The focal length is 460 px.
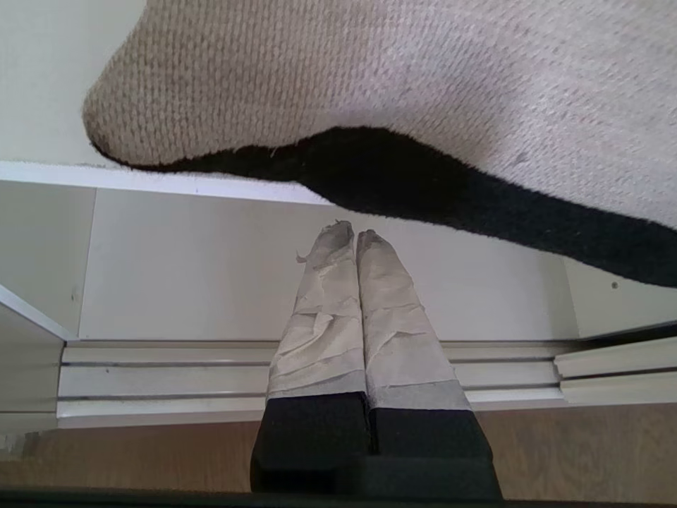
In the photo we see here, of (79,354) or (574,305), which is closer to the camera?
(79,354)

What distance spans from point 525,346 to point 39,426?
690 millimetres

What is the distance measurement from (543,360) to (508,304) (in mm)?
109

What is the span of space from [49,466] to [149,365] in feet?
0.622

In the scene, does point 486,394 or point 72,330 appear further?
point 486,394

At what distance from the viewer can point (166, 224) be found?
0.627 meters

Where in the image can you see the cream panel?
(419, 92)

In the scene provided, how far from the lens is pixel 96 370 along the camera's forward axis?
1.770ft

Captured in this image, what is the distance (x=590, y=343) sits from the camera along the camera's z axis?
29.84 inches

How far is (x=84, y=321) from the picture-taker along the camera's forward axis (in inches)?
22.02

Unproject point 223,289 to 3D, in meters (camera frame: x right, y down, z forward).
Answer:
(-0.160, 0.049, 0.629)

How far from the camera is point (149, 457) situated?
0.613 metres

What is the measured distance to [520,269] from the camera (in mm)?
798

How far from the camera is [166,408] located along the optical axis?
1.861 feet

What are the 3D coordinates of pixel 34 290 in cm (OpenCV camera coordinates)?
(-26.4, 3.1, 38.1)

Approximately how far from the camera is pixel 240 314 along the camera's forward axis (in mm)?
629

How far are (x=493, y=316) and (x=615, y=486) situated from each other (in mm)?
393
